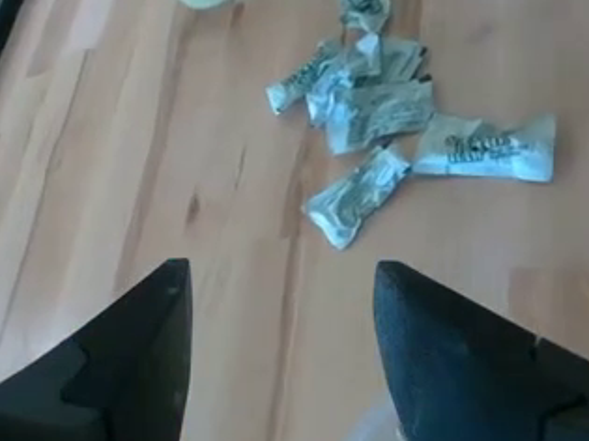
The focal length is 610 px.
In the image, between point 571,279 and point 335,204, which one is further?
point 335,204

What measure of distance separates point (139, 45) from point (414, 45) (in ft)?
0.722

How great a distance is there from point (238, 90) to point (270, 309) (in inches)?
5.69

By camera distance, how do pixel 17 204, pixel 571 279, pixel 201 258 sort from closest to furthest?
1. pixel 571 279
2. pixel 201 258
3. pixel 17 204

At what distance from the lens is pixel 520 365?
0.072 metres

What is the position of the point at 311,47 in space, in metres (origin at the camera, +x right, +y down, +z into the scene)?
(0.009, -0.103, 0.357)

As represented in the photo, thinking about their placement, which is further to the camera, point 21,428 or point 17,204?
point 17,204

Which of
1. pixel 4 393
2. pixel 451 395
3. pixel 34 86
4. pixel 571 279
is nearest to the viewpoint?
pixel 4 393

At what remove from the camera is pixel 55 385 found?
0.062 meters

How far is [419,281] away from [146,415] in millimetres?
48

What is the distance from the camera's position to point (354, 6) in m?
0.346

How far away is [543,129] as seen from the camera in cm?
27.2

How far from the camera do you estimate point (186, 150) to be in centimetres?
37.2

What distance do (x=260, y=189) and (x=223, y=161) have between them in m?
0.035

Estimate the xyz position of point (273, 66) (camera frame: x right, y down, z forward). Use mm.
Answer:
(-13, -94, 365)

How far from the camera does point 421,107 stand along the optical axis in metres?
0.302

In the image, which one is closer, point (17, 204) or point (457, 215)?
point (457, 215)

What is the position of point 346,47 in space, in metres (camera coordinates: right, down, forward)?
(0.029, -0.099, 0.344)

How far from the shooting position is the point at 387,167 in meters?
0.291

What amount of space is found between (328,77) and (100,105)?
0.196 metres

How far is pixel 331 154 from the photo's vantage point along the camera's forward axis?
32.1cm

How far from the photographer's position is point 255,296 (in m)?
0.308

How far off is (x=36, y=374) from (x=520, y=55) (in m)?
0.283
